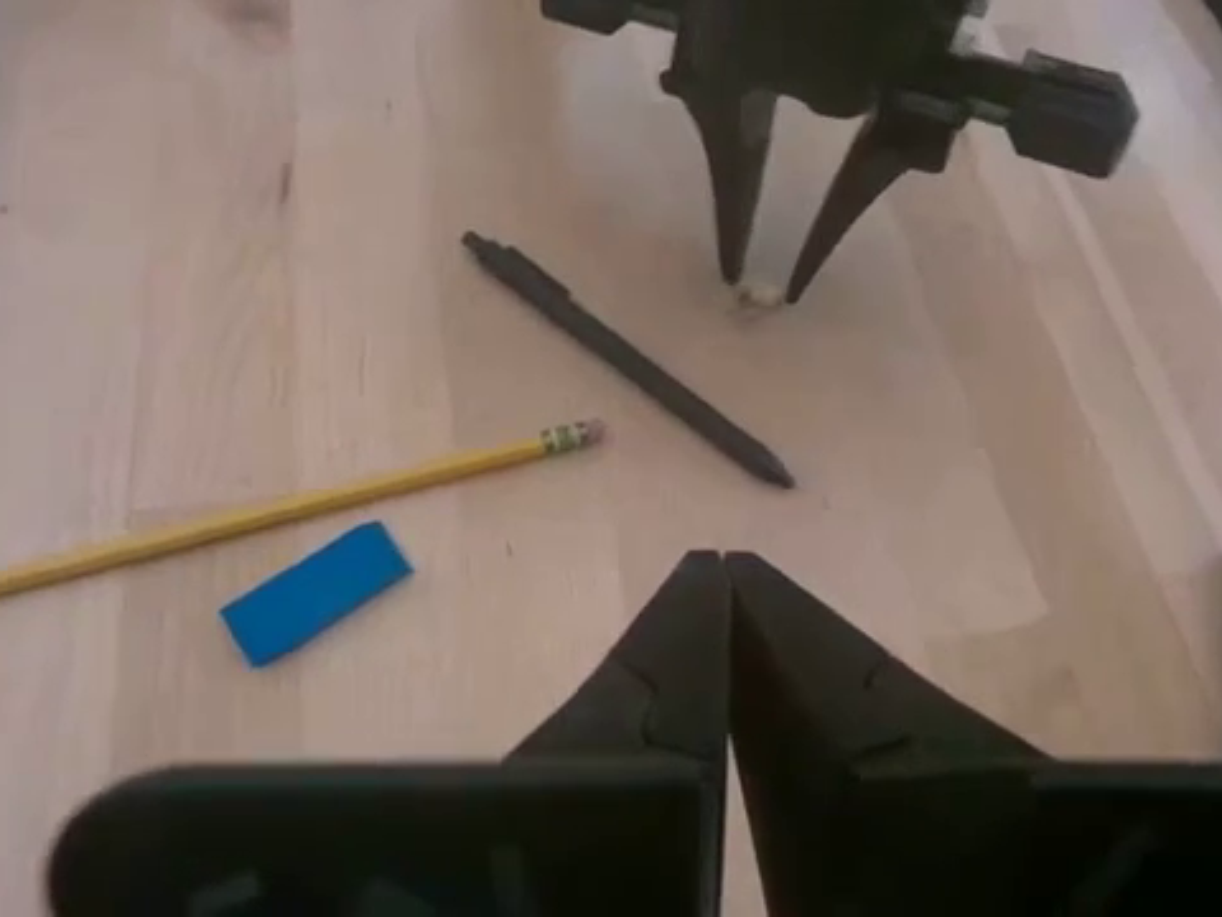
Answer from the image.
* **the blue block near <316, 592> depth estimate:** 23.4 cm
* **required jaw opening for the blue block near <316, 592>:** 2.1 cm
